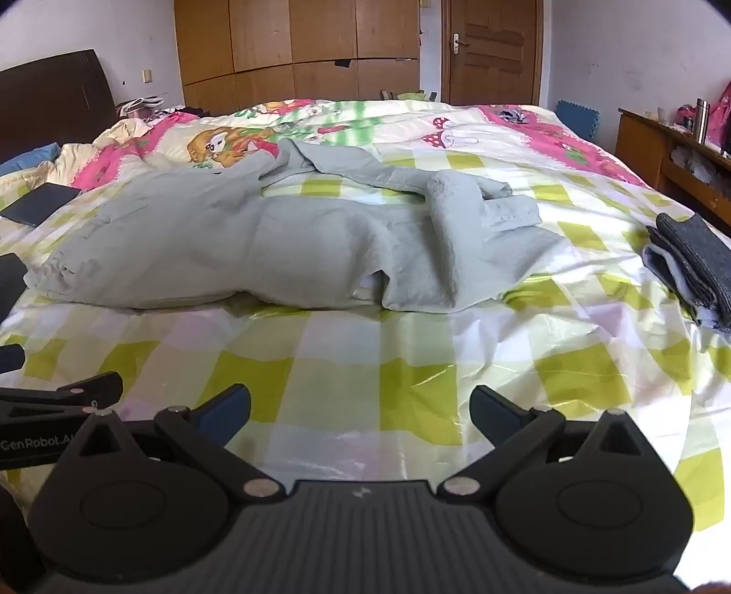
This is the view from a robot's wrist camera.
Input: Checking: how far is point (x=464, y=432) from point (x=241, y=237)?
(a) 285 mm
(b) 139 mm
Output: (a) 285 mm
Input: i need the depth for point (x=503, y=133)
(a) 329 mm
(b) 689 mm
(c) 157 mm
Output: (b) 689 mm
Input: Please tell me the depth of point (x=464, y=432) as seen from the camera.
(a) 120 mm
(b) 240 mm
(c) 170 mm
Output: (c) 170 mm
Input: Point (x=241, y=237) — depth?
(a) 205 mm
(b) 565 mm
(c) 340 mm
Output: (c) 340 mm
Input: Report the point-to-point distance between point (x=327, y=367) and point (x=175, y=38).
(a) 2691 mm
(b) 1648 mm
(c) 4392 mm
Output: (a) 2691 mm
